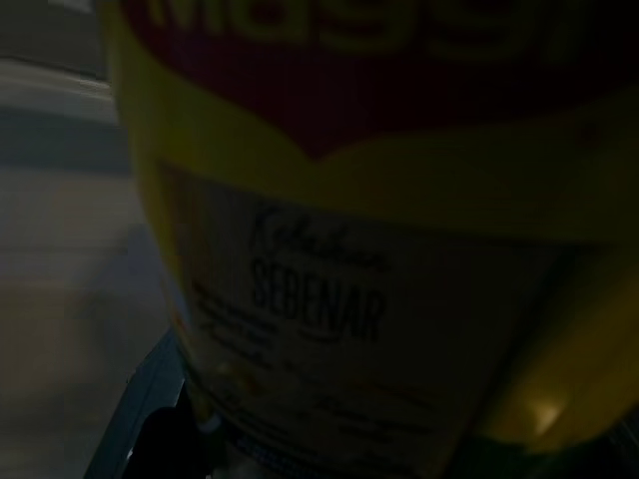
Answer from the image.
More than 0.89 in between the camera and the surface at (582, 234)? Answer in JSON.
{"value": true}
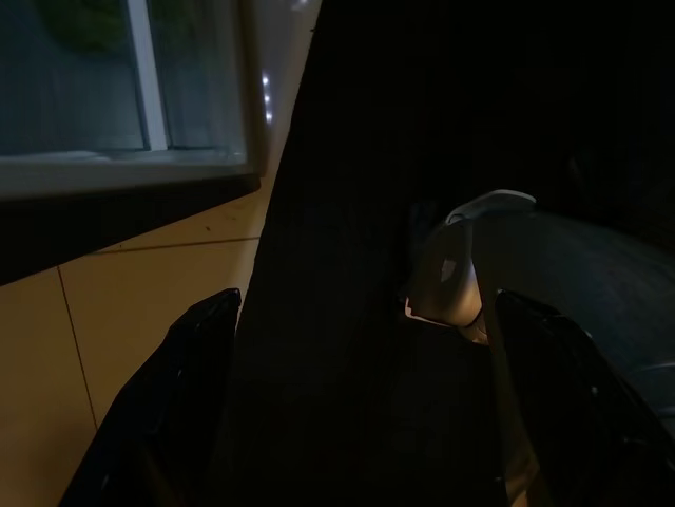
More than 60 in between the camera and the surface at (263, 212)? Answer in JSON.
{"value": false}
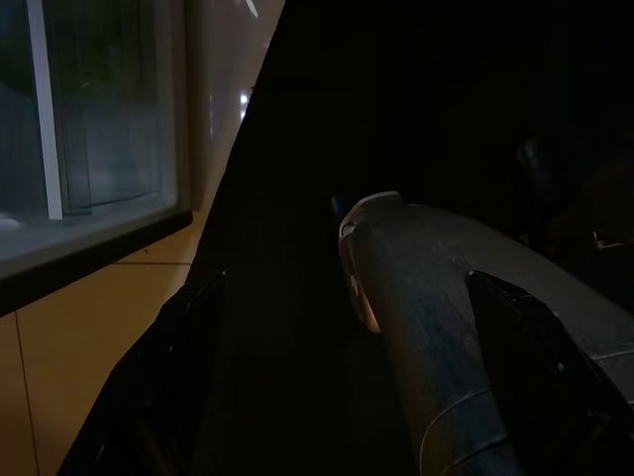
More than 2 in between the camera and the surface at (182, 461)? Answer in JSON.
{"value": true}
